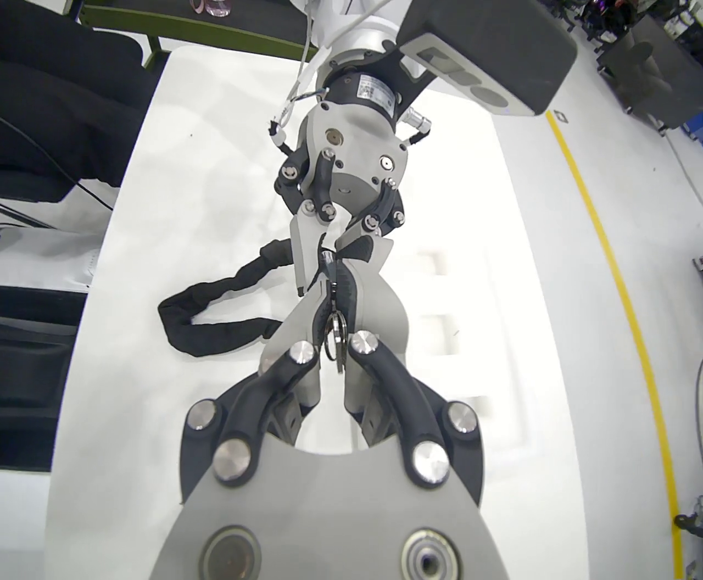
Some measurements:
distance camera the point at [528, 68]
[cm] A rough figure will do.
Close to 9 cm.
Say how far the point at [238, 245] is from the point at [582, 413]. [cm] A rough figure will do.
Somewhere around 152 cm.
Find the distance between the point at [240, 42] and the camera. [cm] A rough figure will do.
Its depth is about 64 cm.
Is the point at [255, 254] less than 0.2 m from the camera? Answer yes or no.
No.
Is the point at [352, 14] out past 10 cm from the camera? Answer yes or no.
Yes.
